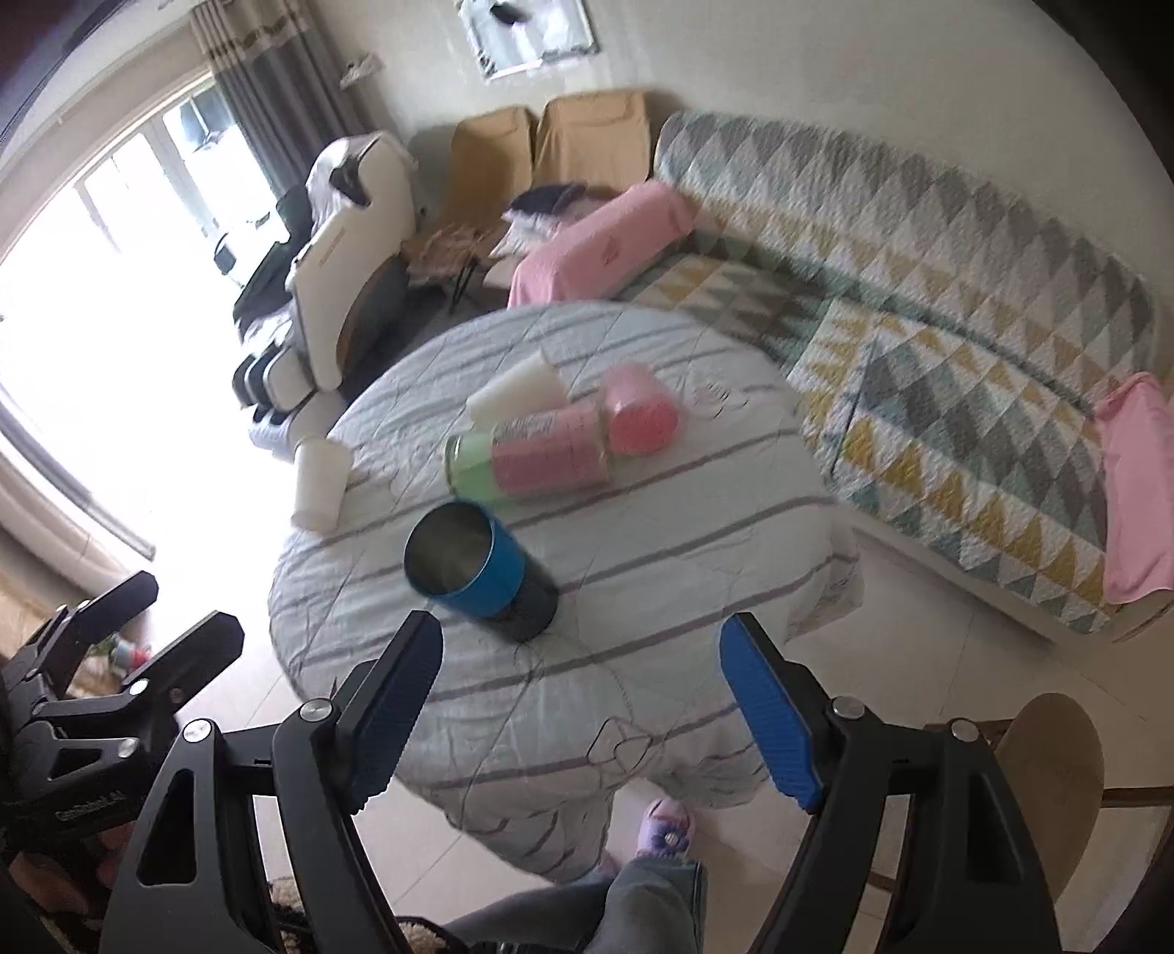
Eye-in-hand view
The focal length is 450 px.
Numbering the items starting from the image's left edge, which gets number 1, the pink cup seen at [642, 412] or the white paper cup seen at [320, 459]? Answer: the white paper cup
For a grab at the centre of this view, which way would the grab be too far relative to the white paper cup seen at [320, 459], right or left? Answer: right
